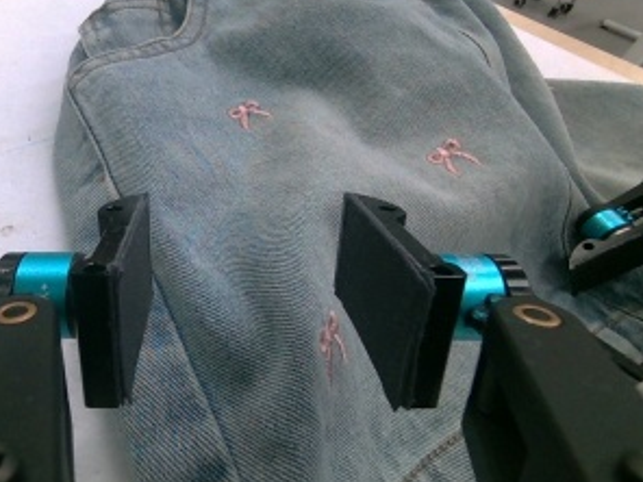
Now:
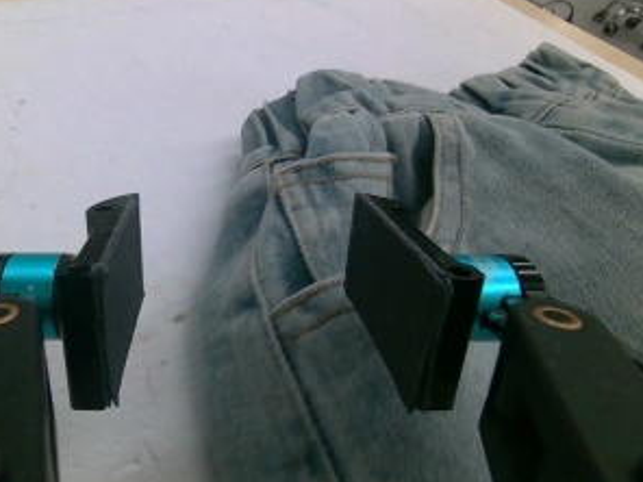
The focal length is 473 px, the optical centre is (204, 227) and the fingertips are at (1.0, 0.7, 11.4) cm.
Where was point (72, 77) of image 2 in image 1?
[11, 12]
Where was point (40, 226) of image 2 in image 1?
out of view
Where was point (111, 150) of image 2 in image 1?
[44, 52]
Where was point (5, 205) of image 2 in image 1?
out of view
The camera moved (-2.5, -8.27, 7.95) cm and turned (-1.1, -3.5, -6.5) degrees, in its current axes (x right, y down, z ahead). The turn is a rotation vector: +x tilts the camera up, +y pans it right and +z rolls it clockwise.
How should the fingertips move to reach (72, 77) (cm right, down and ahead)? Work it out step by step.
Match in image 1: (11, 12)
Lens distortion: small
Corrected for the turn = (11, 12) rotated by (1.1, 3.5, 6.5) degrees = (68, -13)
Shift in y = -13 - 77 = -90 px
Pixels from centre = -13 - 227 = -240 px
Depth = (focal length · move down - pixels from centre · move ahead) / shift = (473 · (-8.27) - (-240) · 7.95) / (-90) = (-3911.71 - (-1908)) / (-90) = -2003.71 / (-90) = 22.3 cm
Right of the camera = (x - centre x) · depth / focal length = (72 - 204) · 22.3 / 473 = -6.2 cm
Down from the camera = (y - centre y) · depth / focal length = (77 - 227) · 22.3 / 473 = -7.1 cm
From the fingertips = (right, down, depth) - fingertips = (-6.2, -7.1, 22.3) - (1.0, 0.7, 11.4) = (-7.2, -7.8, 10.9) cm
If I closed now, would that point be between the fingertips? no
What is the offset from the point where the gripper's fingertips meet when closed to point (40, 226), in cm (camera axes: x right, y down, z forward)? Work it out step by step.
Match in image 1: out of view, so can't triangulate
Depth by eye ≈ 15.9 cm
Right of the camera = (x - centre x) · depth / focal length = (40 - 204) · 15.9 / 473 = -5.5 cm
Down from the camera = (y - centre y) · depth / focal length = (226 - 227) · 15.9 / 473 = 0.0 cm
From the fingertips = (right, down, depth) - fingertips = (-5.5, 0.0, 15.9) - (1.0, 0.7, 11.4) = (-6.5, -0.7, 4.5) cm
If I closed now, would that point be between the fingertips? no
